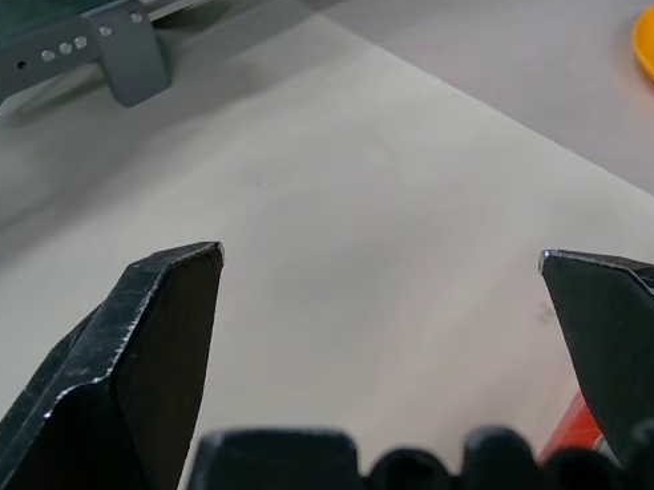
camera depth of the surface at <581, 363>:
9.0 cm
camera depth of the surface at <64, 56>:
35.3 cm
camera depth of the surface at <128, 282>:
7.5 cm
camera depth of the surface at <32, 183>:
35.5 cm
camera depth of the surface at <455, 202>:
31.0 cm
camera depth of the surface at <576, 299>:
9.1 cm
